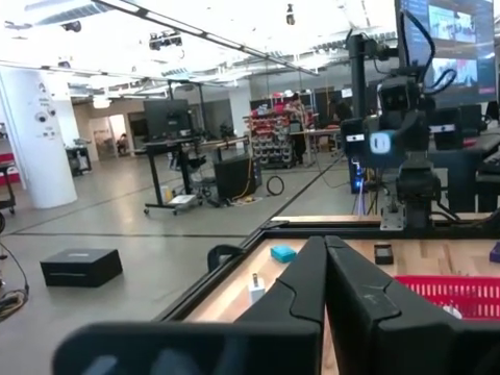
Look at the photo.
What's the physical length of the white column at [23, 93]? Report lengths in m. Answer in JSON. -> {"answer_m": 1.86}
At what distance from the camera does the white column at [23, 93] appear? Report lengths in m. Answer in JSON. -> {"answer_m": 4.42}
